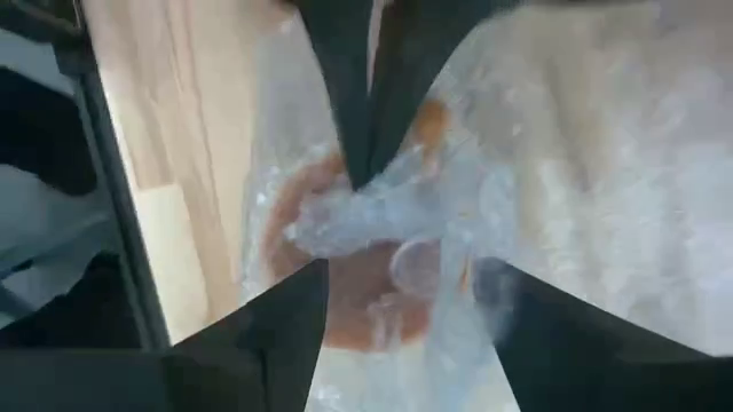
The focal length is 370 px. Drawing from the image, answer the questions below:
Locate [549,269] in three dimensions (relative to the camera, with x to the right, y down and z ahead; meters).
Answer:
(0.128, 0.044, 0.260)

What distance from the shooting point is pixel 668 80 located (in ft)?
0.82

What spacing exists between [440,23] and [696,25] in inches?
9.59

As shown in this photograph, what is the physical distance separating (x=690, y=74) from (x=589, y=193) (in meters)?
0.10

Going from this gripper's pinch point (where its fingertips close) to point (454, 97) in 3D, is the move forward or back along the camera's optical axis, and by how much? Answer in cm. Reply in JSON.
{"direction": "forward", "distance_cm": 14.5}

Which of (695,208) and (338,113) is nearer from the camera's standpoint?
(338,113)

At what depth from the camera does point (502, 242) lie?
0.26m

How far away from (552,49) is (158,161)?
28.4 centimetres

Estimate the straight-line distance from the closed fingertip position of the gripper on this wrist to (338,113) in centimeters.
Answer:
6.4

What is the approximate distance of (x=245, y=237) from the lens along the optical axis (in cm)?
26.4

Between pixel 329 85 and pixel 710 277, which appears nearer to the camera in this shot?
pixel 329 85

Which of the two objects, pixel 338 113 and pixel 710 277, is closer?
pixel 338 113

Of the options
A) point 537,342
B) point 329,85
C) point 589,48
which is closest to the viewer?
point 537,342

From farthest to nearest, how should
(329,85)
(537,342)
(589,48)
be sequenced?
(589,48) → (329,85) → (537,342)

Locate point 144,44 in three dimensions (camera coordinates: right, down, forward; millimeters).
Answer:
(-155, -114, 257)

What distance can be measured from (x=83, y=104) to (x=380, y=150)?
9.41 inches

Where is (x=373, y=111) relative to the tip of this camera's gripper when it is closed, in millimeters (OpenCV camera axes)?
(-8, -56, 36)

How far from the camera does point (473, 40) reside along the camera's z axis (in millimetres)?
252

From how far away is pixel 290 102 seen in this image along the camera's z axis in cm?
25.7

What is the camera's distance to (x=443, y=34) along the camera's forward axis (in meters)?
0.12

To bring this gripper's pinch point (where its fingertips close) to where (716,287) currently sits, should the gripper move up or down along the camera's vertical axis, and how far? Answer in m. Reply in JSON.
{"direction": "down", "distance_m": 0.038}

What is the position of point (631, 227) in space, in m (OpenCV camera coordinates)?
(0.185, 0.014, 0.257)

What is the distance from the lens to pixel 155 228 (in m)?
0.27

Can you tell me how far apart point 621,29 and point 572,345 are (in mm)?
271

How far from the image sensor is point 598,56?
0.822 feet

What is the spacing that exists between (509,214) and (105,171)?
11.29 inches

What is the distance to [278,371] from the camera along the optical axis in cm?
6.3
